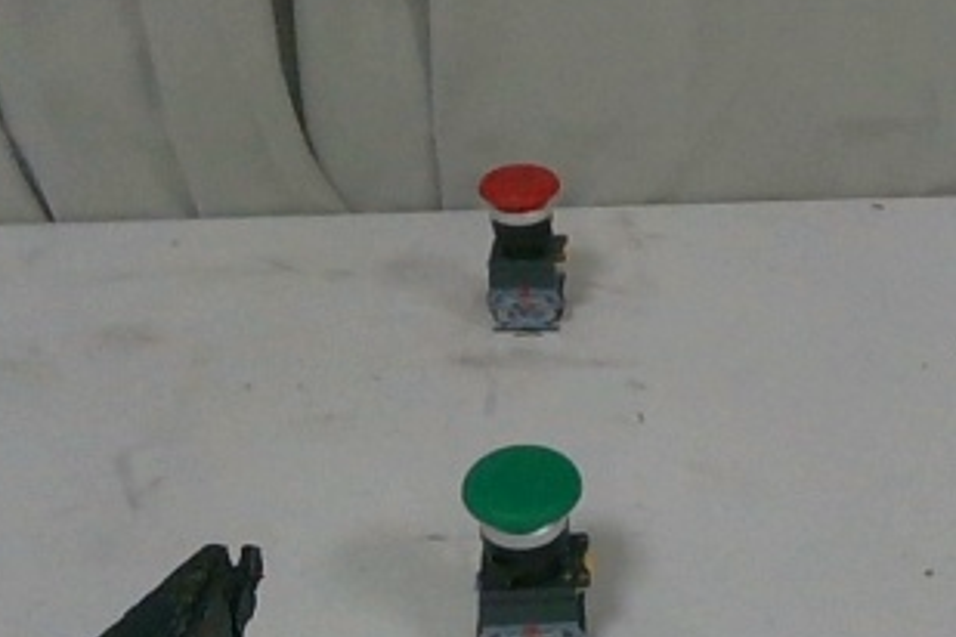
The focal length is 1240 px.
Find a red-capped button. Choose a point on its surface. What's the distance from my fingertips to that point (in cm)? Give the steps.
Where the fingertips would meet: at (696, 551), depth ≈ 10.0 cm
Red-capped button: at (518, 190), depth ≈ 57.0 cm
Ahead = object depth - fingertip depth = 57.0 - 10.0 = 47.0 cm
Right of the fingertips ≈ -4.5 cm
Down from the fingertips ≈ -6.1 cm
Distance = sqrt(ahead^2 + right^2 + down^2) = sqrt(47.0^2 + (-4.5)^2 + (-6.1)^2) = 47.6 cm
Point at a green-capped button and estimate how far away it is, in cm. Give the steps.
Position in the image: (518, 490)
Edges: (462, 490), (580, 490)
Size in pixels = 580 - 462 = 118 px
True size ≈ 3.7 cm
Distance = focal length * true size / size in pixels = 1240 * 3.7 / 118 = 38.9 cm
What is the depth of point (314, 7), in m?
0.62
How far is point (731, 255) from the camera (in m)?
0.66
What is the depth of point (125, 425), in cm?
54.6
